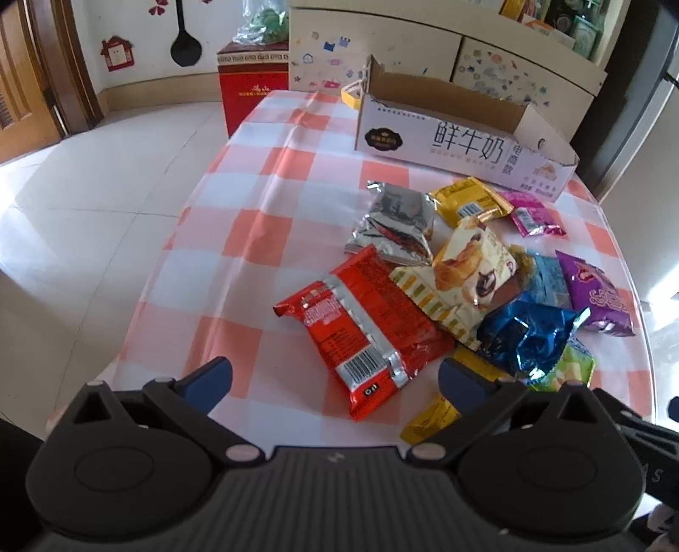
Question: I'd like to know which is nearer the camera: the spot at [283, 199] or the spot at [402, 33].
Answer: spot at [283, 199]

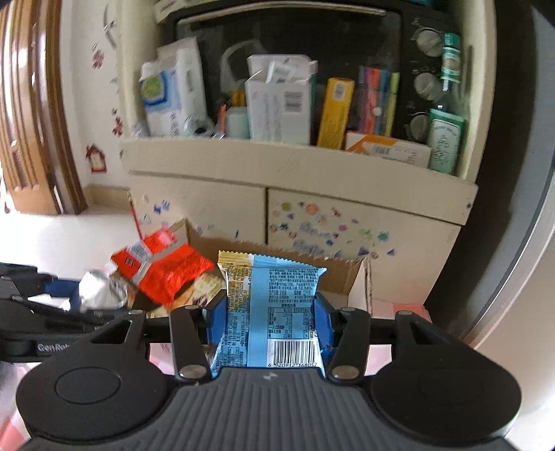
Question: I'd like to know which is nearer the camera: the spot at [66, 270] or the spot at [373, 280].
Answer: spot at [373, 280]

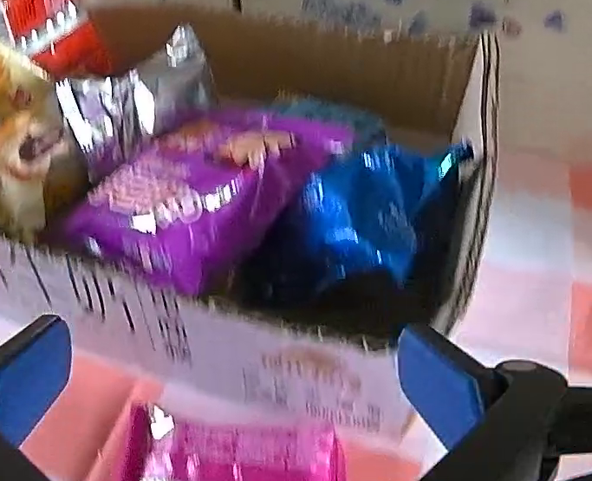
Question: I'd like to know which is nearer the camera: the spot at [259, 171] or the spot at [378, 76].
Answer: spot at [259, 171]

